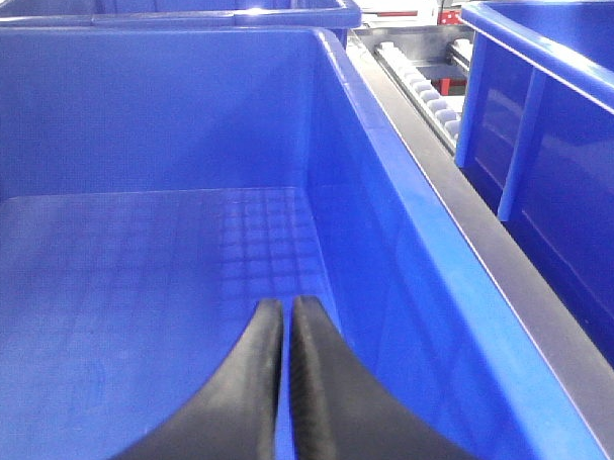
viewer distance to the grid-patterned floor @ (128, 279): 39.9 centimetres.
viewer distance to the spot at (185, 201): 48.8 centimetres.
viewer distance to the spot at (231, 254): 42.6 centimetres.
